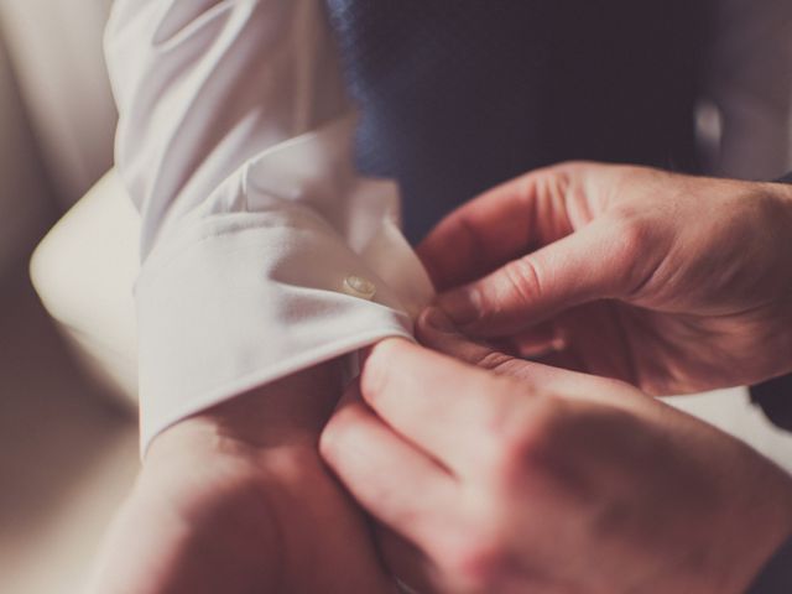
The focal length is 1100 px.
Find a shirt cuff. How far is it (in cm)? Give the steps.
Position in the image: (255, 311)
Edge pixels: (141, 353), (408, 251)
Span in the image = sqrt((408 - 141)^2 + (353 - 251)^2) = 286 px
True span: about 9.0 cm
Depth = focal length * true span / span in the image = 1100 * 9.0 / 286 = 34.6 cm
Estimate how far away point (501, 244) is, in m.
0.47
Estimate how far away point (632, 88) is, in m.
0.48
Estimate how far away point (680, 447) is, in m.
0.30
